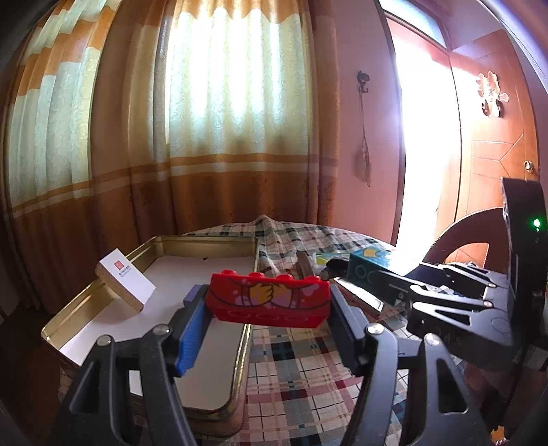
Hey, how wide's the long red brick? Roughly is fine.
25 mm
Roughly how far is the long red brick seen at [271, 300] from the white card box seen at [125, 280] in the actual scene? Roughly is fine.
202 mm
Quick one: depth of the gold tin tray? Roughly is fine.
139 mm
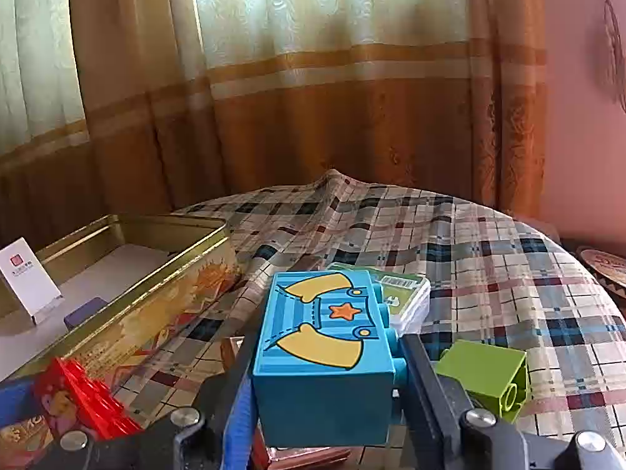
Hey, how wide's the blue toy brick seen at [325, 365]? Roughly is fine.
38 mm
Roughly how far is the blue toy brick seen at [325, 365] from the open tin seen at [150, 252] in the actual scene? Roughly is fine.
342 mm
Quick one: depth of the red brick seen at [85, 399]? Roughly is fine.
104 mm
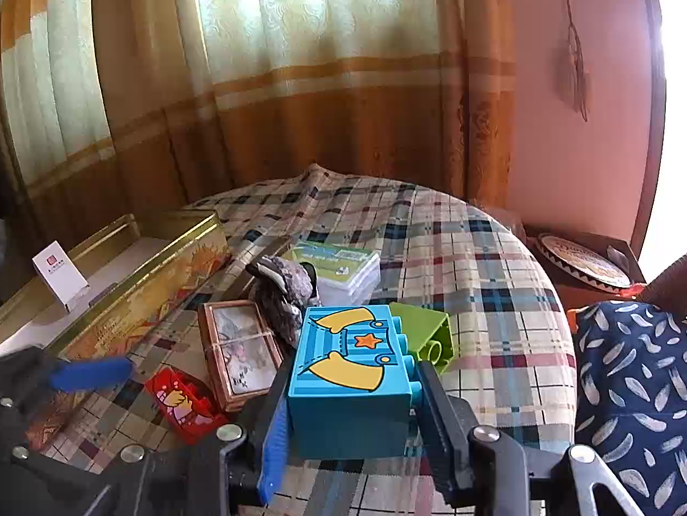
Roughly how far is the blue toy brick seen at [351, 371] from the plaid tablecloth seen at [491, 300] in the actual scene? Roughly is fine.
140 mm
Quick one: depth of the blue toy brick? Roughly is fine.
107 mm
